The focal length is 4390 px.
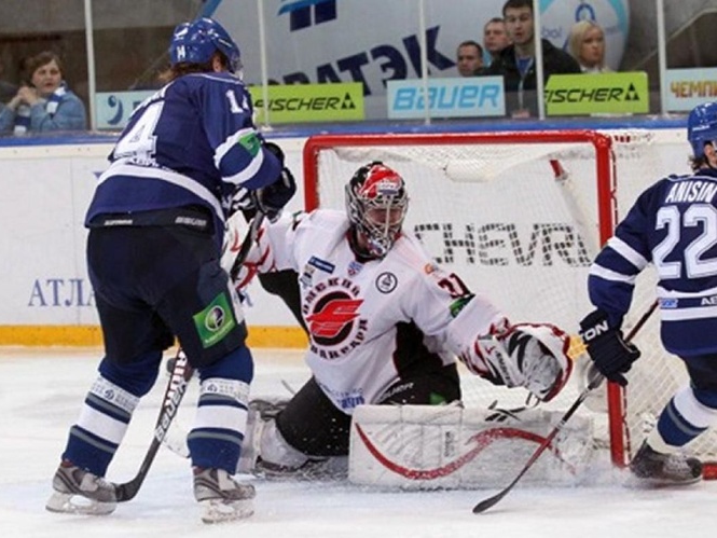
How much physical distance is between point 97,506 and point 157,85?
26.0 feet

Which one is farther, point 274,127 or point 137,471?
point 274,127

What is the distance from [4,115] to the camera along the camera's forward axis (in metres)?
17.6

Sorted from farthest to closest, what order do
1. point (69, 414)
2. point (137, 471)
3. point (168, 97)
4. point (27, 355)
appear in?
point (27, 355) → point (69, 414) → point (137, 471) → point (168, 97)

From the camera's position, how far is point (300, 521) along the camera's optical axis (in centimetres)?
924

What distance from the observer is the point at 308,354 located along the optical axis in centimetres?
1049

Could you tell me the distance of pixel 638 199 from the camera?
9679mm

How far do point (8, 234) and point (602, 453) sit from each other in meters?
7.14

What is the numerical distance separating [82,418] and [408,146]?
1734 millimetres

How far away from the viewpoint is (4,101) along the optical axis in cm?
1774

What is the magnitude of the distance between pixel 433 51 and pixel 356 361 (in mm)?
6416

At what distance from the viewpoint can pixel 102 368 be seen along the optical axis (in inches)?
381

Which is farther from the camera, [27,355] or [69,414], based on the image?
[27,355]

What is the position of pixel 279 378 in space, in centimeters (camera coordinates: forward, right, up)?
(1494, -27, -37)

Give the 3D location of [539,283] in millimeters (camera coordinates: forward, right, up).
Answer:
(11877, 490, -38)

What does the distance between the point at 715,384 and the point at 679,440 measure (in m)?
0.27

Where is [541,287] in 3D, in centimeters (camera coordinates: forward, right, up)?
(1176, 49, -5)

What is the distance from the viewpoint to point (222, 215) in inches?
376

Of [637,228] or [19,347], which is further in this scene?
[19,347]

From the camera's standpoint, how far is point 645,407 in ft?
34.7

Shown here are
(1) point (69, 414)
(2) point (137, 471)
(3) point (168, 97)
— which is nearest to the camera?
(3) point (168, 97)

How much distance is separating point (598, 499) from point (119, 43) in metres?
7.99

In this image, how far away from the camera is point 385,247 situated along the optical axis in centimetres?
1008
